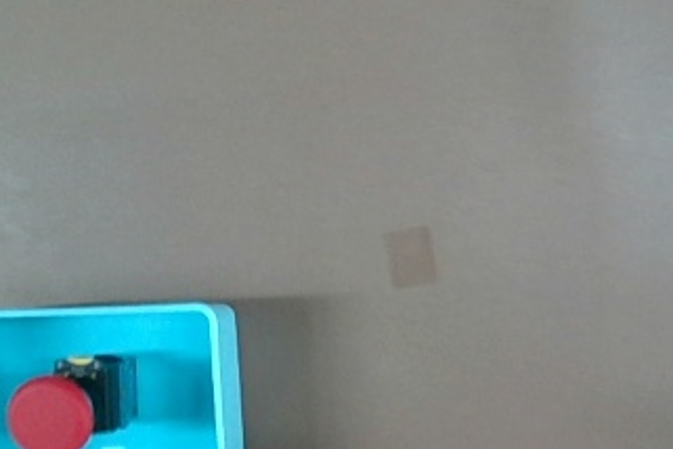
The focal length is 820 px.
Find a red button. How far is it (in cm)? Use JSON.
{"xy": [49, 414], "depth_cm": 35.4}
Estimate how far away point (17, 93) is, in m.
0.41
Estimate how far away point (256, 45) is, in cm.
40.9
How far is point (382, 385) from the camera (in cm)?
42.9
